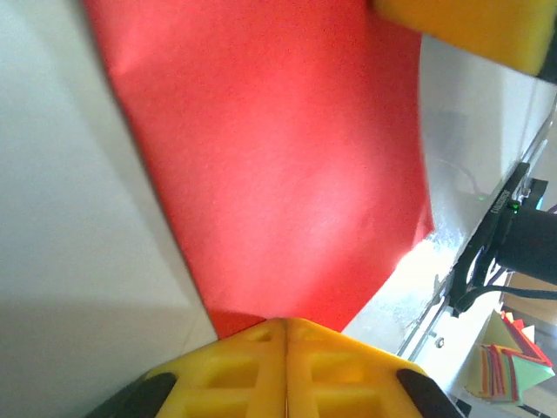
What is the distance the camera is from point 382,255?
13.8cm

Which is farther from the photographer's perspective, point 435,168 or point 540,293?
point 540,293

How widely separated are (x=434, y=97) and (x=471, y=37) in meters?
0.068

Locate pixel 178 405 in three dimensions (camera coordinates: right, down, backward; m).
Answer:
(-0.016, 0.032, -0.055)

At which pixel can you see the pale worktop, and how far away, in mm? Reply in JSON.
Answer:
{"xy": [70, 218], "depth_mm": 46}

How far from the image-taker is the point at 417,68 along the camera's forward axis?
4.43 inches

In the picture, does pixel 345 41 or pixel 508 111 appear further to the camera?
pixel 508 111

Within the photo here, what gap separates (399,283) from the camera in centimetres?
16.5

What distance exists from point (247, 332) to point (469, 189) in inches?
7.77

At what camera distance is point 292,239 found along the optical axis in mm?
88

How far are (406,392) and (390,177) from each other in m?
0.079

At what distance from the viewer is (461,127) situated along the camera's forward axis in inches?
6.69

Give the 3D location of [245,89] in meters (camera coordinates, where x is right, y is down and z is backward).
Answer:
(-0.006, -0.022, -0.063)

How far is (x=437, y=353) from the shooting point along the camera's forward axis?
0.312m

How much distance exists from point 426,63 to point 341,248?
0.070 metres

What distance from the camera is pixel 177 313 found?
0.066 metres

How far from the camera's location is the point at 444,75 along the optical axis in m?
0.132

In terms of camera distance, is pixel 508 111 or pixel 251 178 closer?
pixel 251 178
